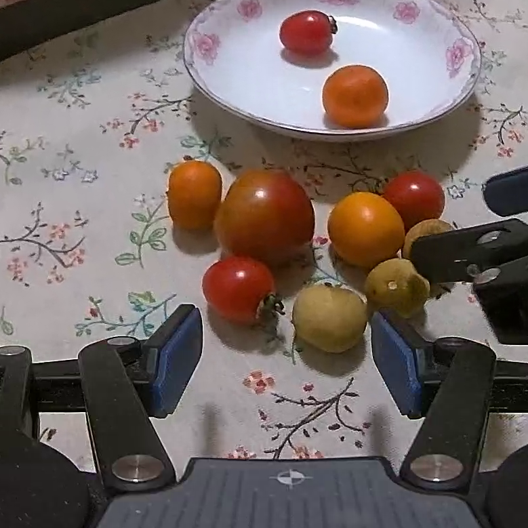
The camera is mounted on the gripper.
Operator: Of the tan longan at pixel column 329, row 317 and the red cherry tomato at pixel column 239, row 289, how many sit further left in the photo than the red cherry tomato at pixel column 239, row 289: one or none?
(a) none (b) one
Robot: a
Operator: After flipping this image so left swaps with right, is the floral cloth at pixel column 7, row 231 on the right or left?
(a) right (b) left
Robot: a
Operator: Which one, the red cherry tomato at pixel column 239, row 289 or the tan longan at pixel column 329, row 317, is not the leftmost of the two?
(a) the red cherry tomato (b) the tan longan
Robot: b
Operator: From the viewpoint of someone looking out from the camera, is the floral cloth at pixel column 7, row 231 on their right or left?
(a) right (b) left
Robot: b
